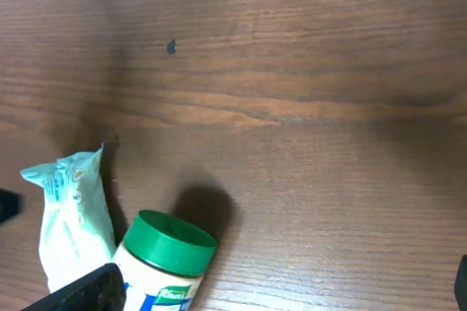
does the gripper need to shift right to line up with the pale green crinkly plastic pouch no
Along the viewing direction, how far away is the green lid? 0.227 metres
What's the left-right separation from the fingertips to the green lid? left by 0.077 metres
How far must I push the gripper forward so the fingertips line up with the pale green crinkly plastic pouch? 0.158 metres
